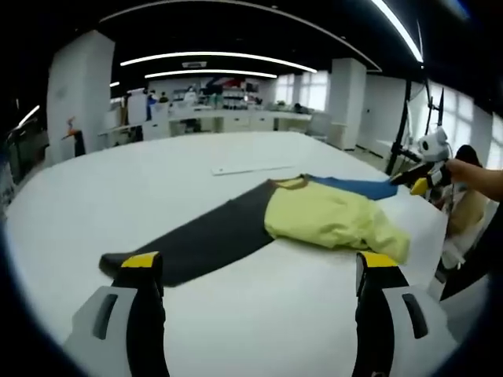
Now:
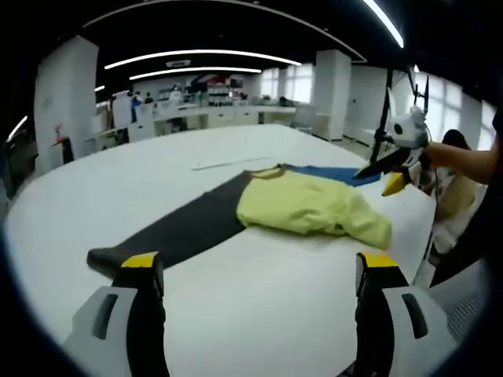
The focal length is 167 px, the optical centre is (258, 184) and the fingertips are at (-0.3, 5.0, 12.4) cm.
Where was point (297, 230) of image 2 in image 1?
[325, 244]
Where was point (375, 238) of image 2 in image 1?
[394, 253]
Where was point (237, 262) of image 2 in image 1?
[267, 275]
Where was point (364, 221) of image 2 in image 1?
[385, 237]
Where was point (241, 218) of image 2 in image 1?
[269, 230]
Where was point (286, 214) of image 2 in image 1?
[316, 228]
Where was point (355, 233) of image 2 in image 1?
[377, 248]
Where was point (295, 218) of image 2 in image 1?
[325, 232]
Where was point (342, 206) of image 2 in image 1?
[367, 221]
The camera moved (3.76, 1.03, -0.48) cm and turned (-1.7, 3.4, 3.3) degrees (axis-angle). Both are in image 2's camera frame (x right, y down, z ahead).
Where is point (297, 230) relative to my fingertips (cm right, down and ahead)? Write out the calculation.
Same point in image 1: (325, 244)
Lens distortion: too large to triangulate
Estimated depth ≈ 26.7 cm
Right of the camera ≈ 6.5 cm
Down from the camera ≈ 7.8 cm
Offset = (right, down, depth) - fingertips = (6.5, 7.8, 26.7) - (-0.3, 5.0, 12.4) = (6.8, 2.8, 14.3) cm
Would closing now pinch that exact spot? no
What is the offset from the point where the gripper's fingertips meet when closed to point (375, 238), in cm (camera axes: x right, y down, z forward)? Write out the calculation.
Same point in image 1: (394, 253)
Lens distortion: too large to triangulate
Estimated depth ≈ 24.5 cm
Right of the camera ≈ 21.9 cm
Down from the camera ≈ 10.2 cm
Offset = (right, down, depth) - fingertips = (21.9, 10.2, 24.5) - (-0.3, 5.0, 12.4) = (22.2, 5.2, 12.1) cm
Would closing now pinch that exact spot? no
